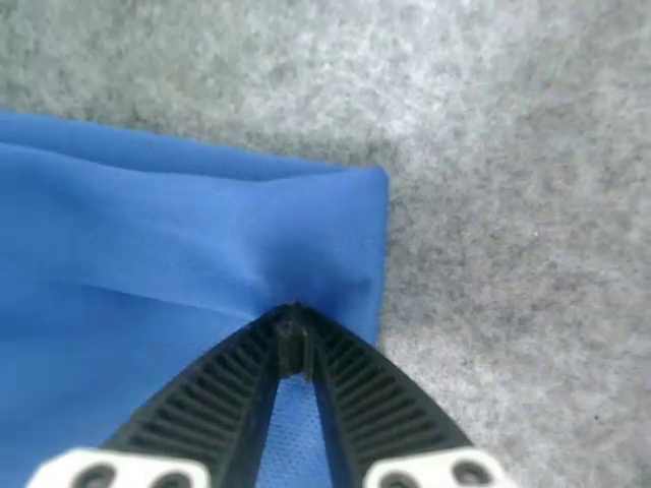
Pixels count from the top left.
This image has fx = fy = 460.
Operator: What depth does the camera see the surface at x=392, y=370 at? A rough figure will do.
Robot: About 4 inches from the camera.
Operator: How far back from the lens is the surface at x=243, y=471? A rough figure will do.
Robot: Its depth is about 3 inches.
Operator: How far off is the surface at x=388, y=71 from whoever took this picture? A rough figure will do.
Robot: I'd estimate 4 inches.
